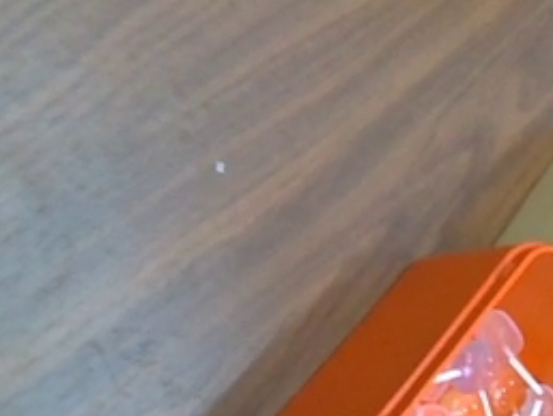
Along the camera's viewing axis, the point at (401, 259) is 13 inches out.
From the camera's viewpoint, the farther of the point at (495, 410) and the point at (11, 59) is the point at (495, 410).
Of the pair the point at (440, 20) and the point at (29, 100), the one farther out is the point at (440, 20).
